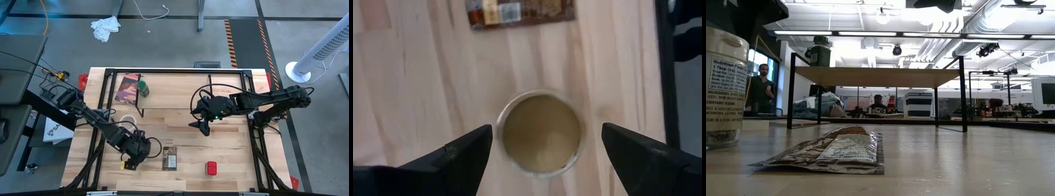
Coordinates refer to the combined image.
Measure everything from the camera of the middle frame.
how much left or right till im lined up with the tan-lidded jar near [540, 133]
left by 0.1 inches

